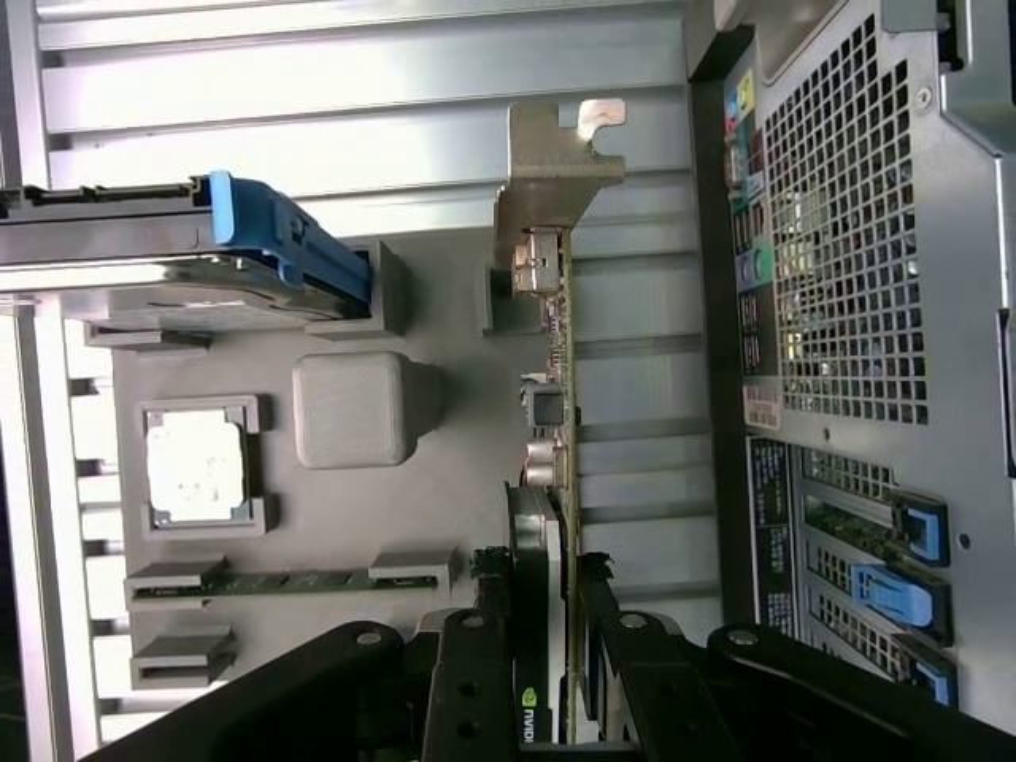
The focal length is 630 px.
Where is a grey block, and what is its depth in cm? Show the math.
Location: (365, 405)
Edge pixels: (364, 354), (370, 466)
Span in the image = sqrt((370 - 364)^2 + (466 - 354)^2) = 112 px
Actual span ≈ 2.8 cm
Distance from the camera = focal length * actual span / span in the image = 630 * 2.8 / 112 = 15.8 cm
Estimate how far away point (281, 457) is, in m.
0.296
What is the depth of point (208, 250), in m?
0.145
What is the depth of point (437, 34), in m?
0.296
